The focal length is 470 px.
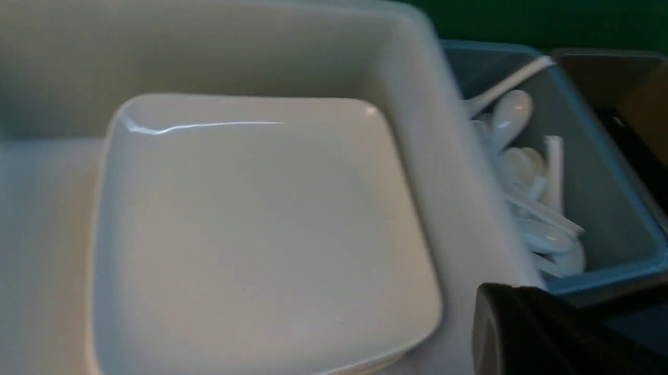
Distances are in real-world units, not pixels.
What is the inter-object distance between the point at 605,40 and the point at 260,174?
0.506 meters

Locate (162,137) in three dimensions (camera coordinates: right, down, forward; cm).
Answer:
(-13.5, -4.4, 36.8)

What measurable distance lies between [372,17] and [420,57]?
56mm

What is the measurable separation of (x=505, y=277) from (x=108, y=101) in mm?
356

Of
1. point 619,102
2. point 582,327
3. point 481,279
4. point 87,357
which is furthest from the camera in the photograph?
point 619,102

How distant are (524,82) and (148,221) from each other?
1.501ft

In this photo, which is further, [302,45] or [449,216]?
[302,45]

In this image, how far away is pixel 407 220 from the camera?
388mm

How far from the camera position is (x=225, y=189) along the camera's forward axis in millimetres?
371

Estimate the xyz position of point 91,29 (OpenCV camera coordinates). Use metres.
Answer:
(-0.188, -0.126, 0.363)

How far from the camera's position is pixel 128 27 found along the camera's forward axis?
0.369 meters

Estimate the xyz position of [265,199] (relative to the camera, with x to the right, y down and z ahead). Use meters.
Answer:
(-0.056, 0.005, 0.375)

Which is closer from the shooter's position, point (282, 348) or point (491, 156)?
point (282, 348)

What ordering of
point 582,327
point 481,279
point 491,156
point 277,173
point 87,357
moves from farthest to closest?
point 491,156 > point 277,173 > point 481,279 > point 87,357 > point 582,327

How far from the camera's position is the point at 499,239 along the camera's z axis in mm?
319

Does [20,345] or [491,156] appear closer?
[20,345]

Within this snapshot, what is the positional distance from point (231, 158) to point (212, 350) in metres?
0.153

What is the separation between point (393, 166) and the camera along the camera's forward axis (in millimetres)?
406

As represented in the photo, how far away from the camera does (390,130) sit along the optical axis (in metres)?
0.420

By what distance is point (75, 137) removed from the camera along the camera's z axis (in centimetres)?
43.8

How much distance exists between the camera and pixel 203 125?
1.255 ft

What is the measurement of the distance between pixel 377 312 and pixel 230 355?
0.348 ft

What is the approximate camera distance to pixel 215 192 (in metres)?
0.367
